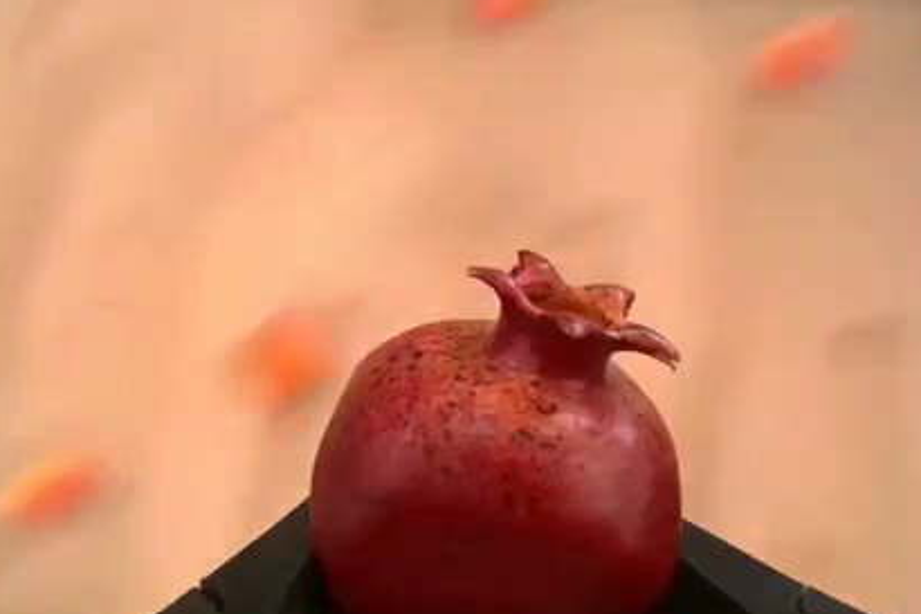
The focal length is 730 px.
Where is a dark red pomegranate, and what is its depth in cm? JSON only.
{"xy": [497, 522], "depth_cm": 7.2}
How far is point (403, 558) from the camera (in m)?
0.075
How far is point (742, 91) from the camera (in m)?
0.454
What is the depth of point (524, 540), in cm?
7.1
